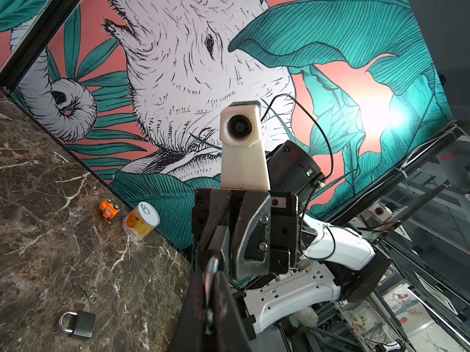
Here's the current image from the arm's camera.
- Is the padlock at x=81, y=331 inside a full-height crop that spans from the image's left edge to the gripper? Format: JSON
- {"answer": "yes"}
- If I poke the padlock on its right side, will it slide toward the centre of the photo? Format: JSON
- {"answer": "no"}
